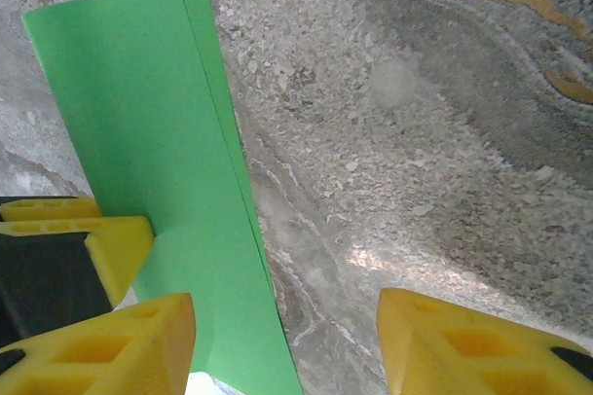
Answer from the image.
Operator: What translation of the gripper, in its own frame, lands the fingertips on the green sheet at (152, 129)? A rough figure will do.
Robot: 6 cm left, 2 cm up, 8 cm forward
